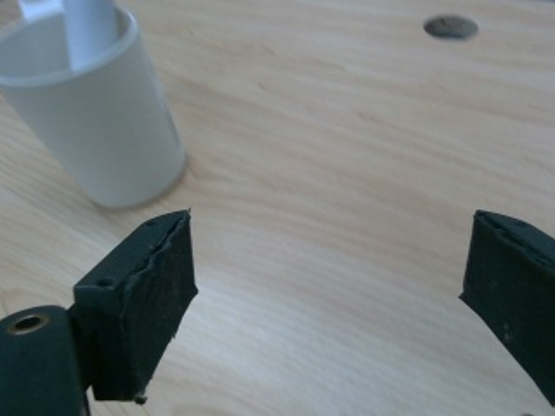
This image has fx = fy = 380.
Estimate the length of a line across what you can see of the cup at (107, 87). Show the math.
Physical size ≈ 7.3 cm
Edges: (44, 142), (147, 54)
Size in pixels = √((147 - 44)² + (142 - 54)²) = 135 px
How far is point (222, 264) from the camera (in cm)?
21.1
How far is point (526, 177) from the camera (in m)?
0.233
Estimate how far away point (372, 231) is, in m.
0.217
